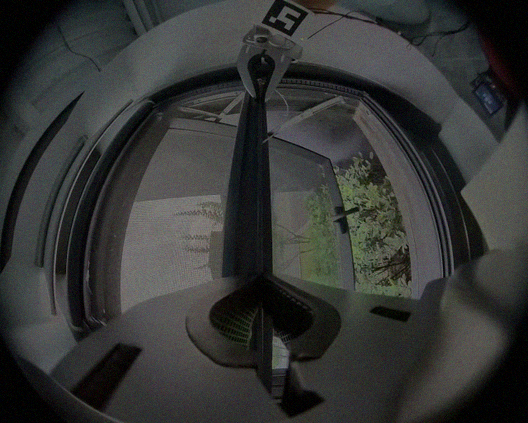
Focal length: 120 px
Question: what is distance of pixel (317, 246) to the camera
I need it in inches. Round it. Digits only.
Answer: 17

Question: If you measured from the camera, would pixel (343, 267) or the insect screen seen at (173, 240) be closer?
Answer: insect screen seen at (173, 240)

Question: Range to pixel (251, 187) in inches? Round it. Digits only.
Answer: 5

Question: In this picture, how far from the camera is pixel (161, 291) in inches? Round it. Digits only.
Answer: 9

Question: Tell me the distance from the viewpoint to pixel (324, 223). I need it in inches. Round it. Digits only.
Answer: 19

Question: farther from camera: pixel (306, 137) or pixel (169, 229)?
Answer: pixel (306, 137)

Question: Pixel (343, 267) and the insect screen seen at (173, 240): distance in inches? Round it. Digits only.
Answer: 23

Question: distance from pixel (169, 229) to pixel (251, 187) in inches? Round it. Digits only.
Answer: 11

